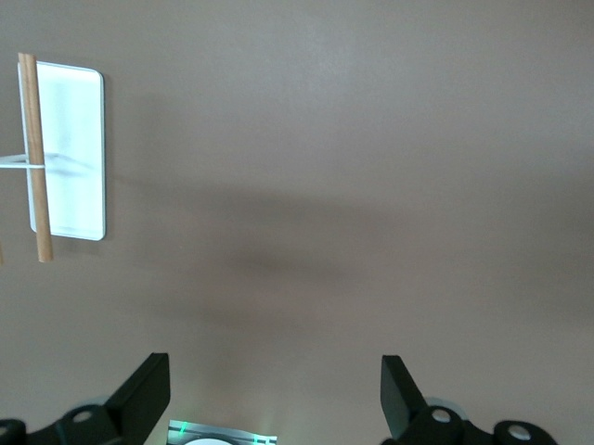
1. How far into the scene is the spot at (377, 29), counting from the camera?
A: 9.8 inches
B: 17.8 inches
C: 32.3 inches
B
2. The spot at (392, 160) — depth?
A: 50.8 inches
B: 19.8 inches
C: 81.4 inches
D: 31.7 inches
B
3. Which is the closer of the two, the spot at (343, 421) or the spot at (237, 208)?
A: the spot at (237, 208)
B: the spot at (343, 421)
A
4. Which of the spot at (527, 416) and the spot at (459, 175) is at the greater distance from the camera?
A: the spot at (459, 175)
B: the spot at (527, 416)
B
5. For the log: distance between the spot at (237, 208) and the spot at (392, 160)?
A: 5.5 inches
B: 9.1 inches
B
